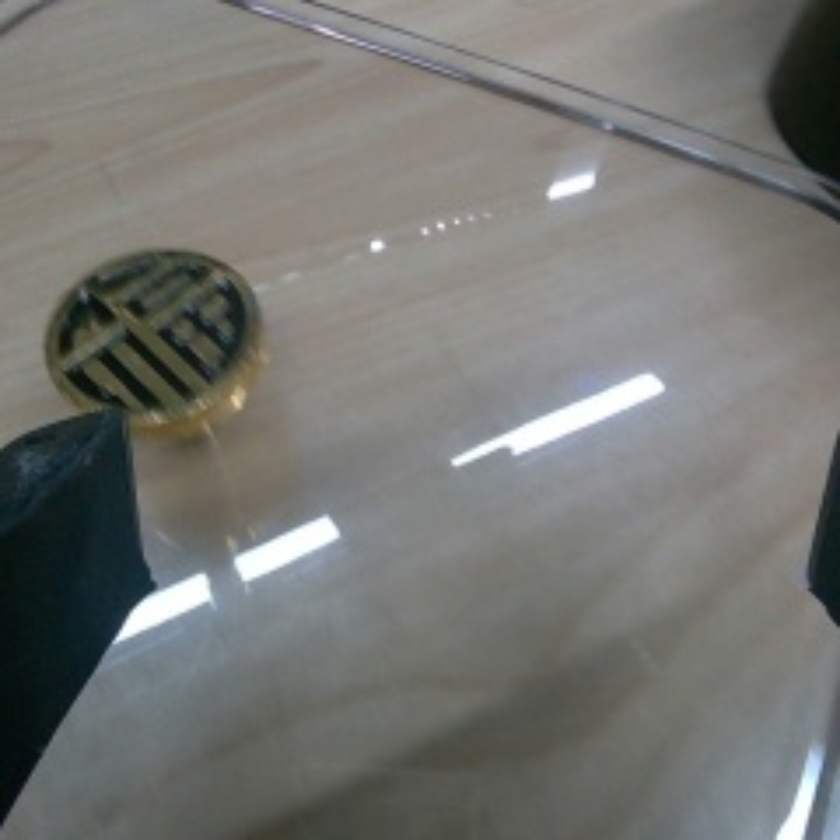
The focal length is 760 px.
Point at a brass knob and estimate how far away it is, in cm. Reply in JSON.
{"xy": [159, 337], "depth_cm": 11.6}
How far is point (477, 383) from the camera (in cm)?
15.2
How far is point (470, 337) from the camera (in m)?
0.158
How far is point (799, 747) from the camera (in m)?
0.119
